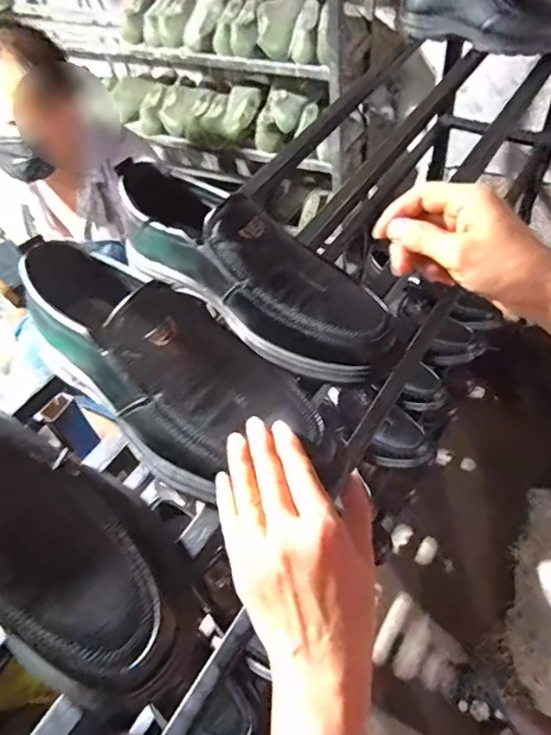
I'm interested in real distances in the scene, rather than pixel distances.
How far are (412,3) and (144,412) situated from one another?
0.77 meters

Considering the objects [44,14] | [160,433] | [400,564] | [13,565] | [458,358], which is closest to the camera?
[13,565]

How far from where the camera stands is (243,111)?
133.4 cm

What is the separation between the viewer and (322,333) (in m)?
0.40

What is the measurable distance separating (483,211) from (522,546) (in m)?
1.02

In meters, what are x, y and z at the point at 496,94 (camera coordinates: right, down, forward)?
(0.487, -0.598, 1.157)

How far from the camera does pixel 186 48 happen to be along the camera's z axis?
50.31 inches

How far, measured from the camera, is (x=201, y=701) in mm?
494

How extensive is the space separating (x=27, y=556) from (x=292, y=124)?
1.25 metres

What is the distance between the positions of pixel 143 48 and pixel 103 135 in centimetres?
38.8

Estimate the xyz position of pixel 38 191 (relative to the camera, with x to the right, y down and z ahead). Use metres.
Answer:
(-0.499, -0.371, 1.162)

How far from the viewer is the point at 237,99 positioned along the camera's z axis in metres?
1.35

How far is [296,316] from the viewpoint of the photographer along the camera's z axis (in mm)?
404

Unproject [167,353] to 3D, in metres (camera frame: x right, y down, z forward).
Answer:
(-0.072, -0.009, 0.361)

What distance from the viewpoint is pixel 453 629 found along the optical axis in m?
1.20

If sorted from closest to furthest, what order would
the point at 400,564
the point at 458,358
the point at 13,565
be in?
the point at 13,565 < the point at 458,358 < the point at 400,564

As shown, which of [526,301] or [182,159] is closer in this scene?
[526,301]

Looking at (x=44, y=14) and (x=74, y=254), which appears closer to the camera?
(x=74, y=254)

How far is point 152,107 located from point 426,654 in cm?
152.2

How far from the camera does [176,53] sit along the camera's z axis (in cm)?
129.3

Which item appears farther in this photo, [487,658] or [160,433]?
[487,658]

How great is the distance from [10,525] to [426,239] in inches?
12.26

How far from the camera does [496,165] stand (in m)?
1.27
